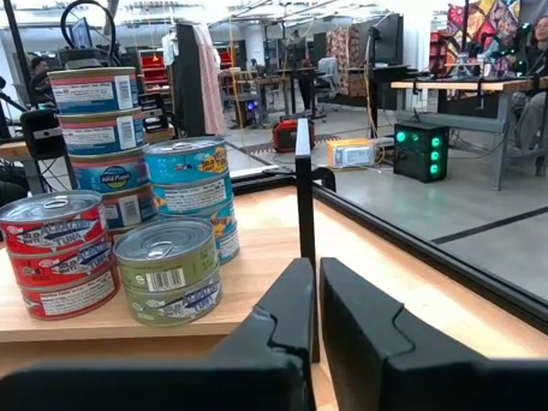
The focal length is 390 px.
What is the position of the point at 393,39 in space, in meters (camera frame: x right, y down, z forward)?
(1.401, -1.949, 4.539)

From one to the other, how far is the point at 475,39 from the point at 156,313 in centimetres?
439.0

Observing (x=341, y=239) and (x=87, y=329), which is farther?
(x=341, y=239)

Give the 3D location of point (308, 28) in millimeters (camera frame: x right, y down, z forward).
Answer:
(465, -2400, 5263)

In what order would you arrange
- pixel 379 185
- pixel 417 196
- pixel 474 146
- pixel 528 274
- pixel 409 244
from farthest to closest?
pixel 474 146 > pixel 379 185 > pixel 417 196 > pixel 528 274 > pixel 409 244

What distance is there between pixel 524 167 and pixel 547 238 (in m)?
1.579

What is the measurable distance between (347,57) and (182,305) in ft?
17.263

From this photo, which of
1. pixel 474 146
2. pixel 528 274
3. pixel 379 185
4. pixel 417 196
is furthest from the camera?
pixel 474 146

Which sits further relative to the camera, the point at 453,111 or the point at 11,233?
the point at 453,111

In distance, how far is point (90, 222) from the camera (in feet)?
1.124

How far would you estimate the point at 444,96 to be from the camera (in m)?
3.744

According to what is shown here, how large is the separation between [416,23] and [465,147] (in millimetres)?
1533

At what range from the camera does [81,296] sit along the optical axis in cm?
34.4

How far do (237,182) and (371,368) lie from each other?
0.757 meters

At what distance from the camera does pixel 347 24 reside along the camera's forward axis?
5115 millimetres

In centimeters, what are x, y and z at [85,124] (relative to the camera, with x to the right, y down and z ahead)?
(-18.7, -8.1, 38.6)

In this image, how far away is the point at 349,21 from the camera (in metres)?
5.141

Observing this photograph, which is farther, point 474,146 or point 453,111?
point 474,146

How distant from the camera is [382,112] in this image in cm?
487.5

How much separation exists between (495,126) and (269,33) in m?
3.184

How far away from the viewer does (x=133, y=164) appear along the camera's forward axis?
0.415m

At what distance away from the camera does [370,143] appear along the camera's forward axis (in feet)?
13.431

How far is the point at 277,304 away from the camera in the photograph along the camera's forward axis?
76mm
